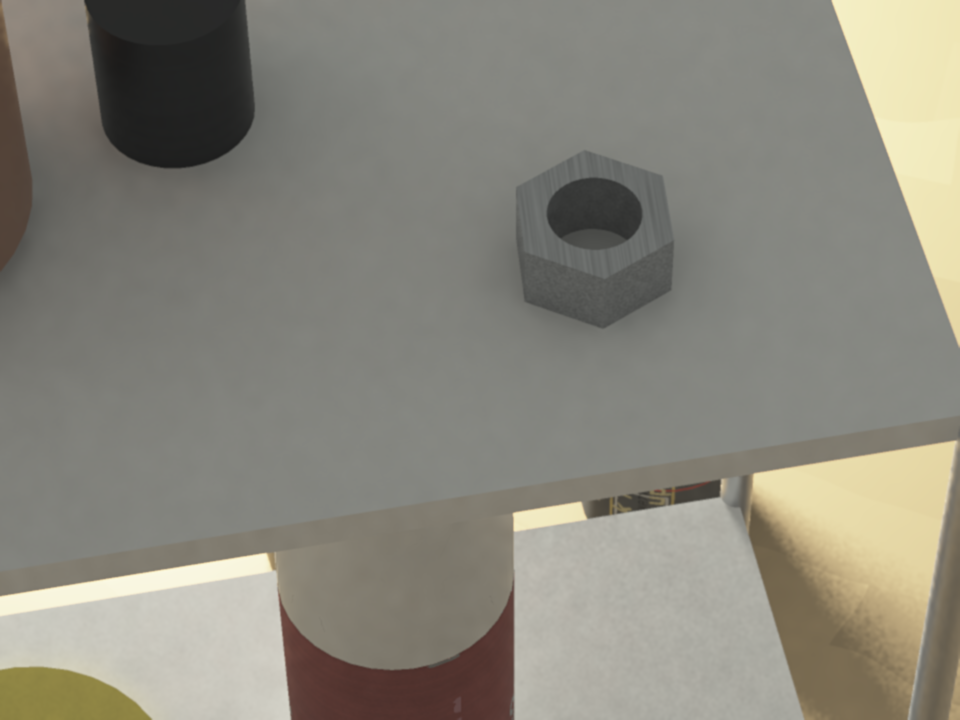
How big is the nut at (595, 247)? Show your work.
Actual size ≈ 3.9 cm
Endpoints: (595, 153), (595, 325)
Size in pixels = 325 - 153 = 172 px
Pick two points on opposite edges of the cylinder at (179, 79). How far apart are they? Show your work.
Actual size ≈ 3.4 cm
Endpoints: (97, 87), (251, 73)
Size in pixels = √((251 - 97)² + (87 - 73)²) = 155 px
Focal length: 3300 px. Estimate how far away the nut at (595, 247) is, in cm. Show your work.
Depth = focal length × actual size / size in pixels = 3300 × 3.9 / 172 = 74.8 cm
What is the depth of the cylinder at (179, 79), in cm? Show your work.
Depth = focal length × actual size / size in pixels = 3300 × 3.4 / 155 = 72.4 cm
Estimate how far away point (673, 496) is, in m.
1.252
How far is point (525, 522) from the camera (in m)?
1.303
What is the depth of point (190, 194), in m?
0.736
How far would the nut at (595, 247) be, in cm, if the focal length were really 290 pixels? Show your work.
Depth = focal length × actual size / size in pixels = 290 × 3.9 / 172 = 6.6 cm
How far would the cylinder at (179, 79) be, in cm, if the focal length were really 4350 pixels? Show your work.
Depth = focal length × actual size / size in pixels = 4350 × 3.4 / 155 = 95.4 cm
